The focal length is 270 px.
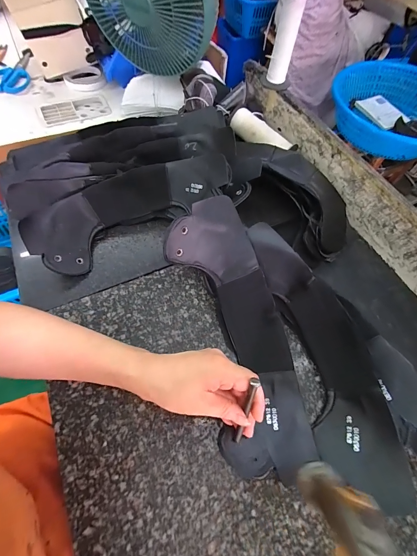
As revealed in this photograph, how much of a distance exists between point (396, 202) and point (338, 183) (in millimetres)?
107

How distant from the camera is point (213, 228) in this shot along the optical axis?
0.333 meters

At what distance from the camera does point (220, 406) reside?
0.891 feet

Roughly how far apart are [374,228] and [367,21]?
167.7 cm

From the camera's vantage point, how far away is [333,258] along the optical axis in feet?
1.478

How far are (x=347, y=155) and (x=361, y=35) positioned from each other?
152.0 centimetres

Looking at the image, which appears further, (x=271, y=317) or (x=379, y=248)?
(x=379, y=248)

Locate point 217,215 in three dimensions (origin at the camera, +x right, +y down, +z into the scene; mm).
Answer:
(10, -76, 328)

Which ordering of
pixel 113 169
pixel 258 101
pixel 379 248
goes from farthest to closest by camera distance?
pixel 258 101 > pixel 379 248 > pixel 113 169

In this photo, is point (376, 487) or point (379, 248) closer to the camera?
point (376, 487)

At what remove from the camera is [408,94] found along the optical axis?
4.268 ft

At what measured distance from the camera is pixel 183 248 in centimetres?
32.3

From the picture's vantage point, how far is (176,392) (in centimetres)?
26.7

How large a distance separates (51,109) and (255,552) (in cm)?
85.9

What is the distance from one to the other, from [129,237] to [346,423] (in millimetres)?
373

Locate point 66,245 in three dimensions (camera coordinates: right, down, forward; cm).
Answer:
(-19.9, -4.6, 37.7)

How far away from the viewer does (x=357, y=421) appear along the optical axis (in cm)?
29.7

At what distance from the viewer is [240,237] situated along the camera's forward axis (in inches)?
13.41

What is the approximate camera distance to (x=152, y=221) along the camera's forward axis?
0.440 meters

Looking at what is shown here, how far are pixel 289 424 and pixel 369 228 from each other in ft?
1.156

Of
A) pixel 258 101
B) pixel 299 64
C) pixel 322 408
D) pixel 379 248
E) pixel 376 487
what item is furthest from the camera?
pixel 299 64

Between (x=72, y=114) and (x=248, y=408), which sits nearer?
(x=248, y=408)

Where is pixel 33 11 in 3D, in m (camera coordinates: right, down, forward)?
(-0.380, -0.579, 0.559)
